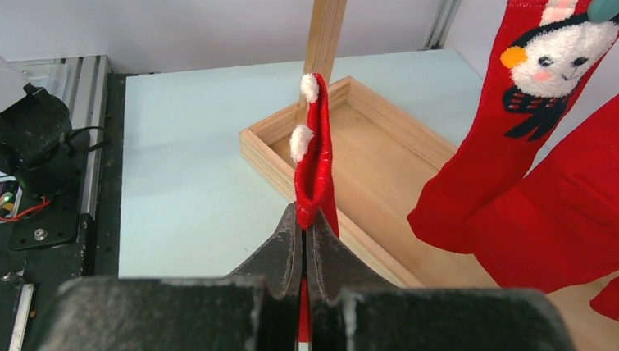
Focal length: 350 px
How much distance separates the camera from the surface at (450, 20)?
a: 1611 mm
b: 801 mm
b
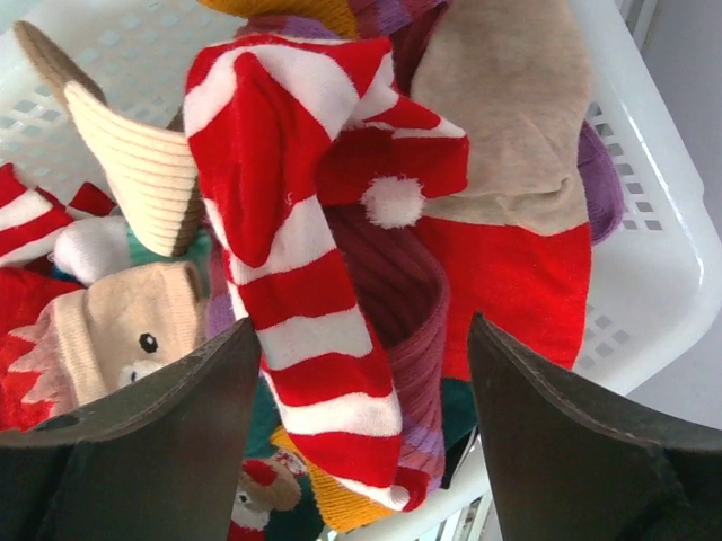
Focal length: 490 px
How much distance separates the camera from the surface at (669, 472)?
a: 50 mm
b: 108 mm
c: 23 mm
a
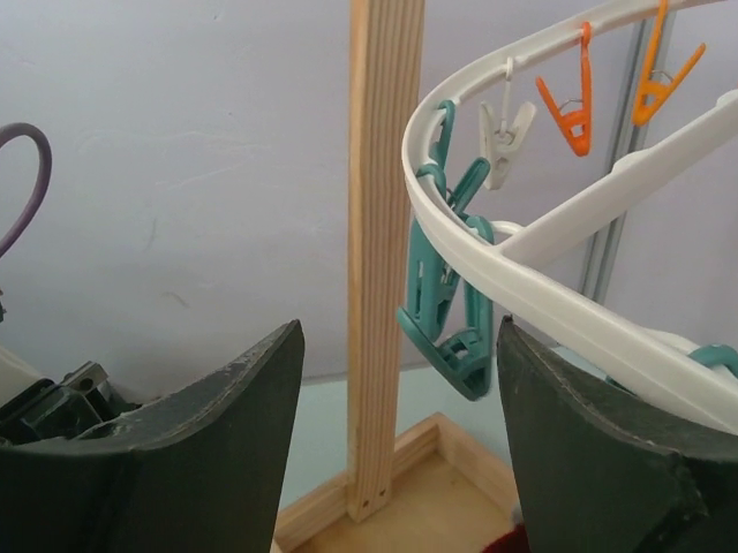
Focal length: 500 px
How much distance separates the camera from the surface at (724, 418)?
a: 80 mm
b: 121 mm
a
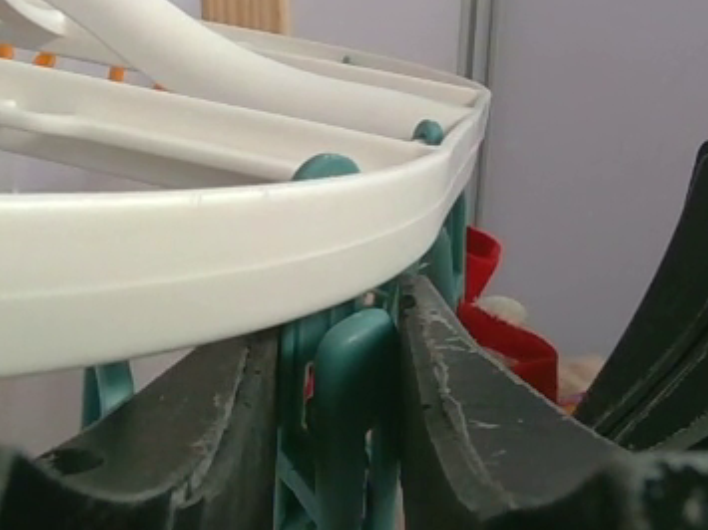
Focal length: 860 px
How much distance separates the camera from the surface at (188, 26)?
a: 395 mm
b: 1288 mm
c: 219 mm
d: 713 mm
c
